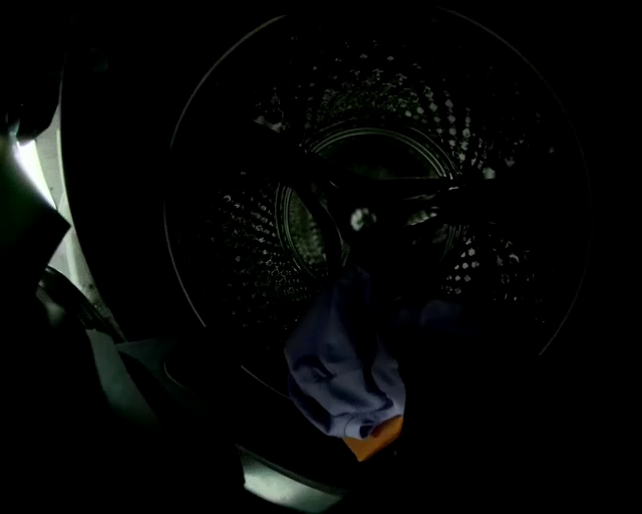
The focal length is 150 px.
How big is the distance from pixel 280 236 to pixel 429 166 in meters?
0.459

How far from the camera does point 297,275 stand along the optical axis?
1.577 feet

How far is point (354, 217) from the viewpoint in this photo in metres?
0.436

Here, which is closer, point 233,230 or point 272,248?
point 233,230

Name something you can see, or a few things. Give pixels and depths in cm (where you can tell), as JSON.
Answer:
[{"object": "lilac garment", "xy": [341, 371]}, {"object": "drum", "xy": [382, 181], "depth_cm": 33.4}]

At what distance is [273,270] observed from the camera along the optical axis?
16.50 inches

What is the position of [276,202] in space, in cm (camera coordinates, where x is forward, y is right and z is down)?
(42.2, -12.6, -15.1)

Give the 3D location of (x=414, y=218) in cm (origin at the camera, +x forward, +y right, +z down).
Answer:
(36.1, 25.4, -9.5)

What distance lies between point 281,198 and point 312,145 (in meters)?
0.175

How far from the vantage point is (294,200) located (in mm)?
447

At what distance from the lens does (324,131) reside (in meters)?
0.329

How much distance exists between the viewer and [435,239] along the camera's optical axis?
34.0 centimetres

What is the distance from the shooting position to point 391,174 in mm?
334

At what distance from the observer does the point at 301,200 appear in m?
0.435

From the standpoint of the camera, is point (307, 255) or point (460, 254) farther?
point (307, 255)

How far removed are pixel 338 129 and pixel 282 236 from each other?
34.7cm

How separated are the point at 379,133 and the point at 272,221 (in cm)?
37.4
